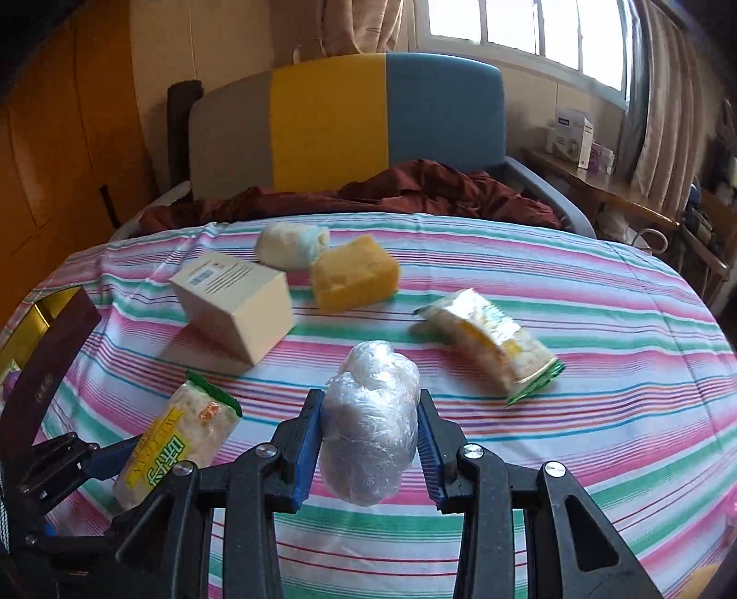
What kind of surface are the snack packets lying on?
They are lying on a cloth with colourful stripes.
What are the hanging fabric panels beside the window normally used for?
Covering the window
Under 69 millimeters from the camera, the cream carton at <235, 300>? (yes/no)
no
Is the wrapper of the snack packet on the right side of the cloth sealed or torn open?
It looks sealed.
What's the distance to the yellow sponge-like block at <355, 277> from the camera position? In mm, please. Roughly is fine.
219
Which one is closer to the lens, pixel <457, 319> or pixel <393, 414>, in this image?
pixel <393, 414>
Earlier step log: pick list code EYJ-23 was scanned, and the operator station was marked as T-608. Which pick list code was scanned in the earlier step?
The pick list code scanned was EYJ-23.
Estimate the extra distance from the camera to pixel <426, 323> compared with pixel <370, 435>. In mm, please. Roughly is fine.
126
